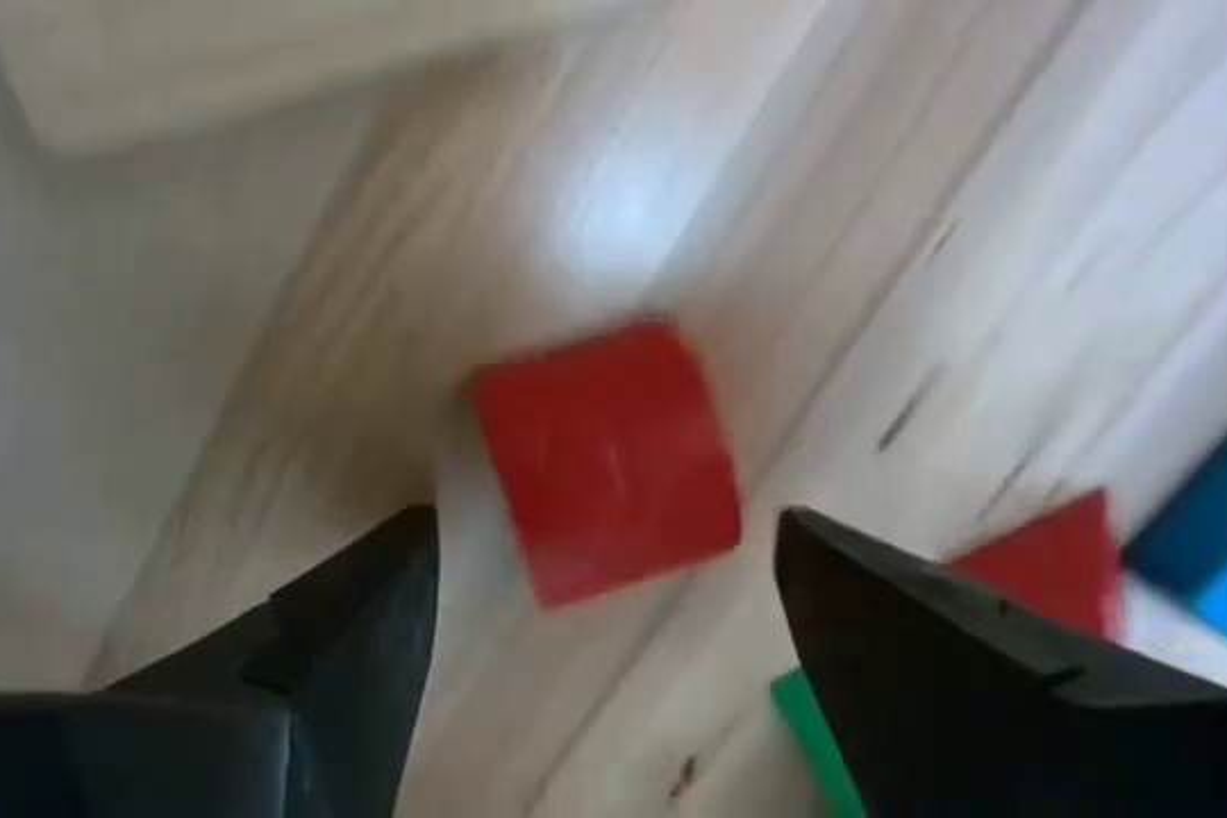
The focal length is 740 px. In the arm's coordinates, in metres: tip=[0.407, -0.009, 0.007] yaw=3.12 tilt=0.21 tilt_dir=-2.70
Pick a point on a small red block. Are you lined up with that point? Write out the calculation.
Small red block: pixel (607, 462)
Spot straight below the gripper: (614, 537)
Error right in the picture ≈ -0.003 m
Error up in the picture ≈ 0.015 m
Picture right, in the arm's axes = (cos(yaw), sin(yaw)) = (cos(3.12), sin(3.12)) = (-1.000, 0.022)
Picture up, in the arm's axes = (-sin(yaw), cos(yaw)) = (-0.022, -1.000)
Move = error right × picture right + error up × picture up = -0.003 × (-1.000, 0.022) + 0.015 × (-0.022, -1.000) = (0.003, -0.015) m
Goal = tip + move = (0.407, -0.009) + (0.003, -0.015) = (0.410, -0.024) m
Length of the move = √(0.003² + (-0.015)²) = 0.015 m
Lined up (within 0.02 m)? 0.015 < 0.02, so yes
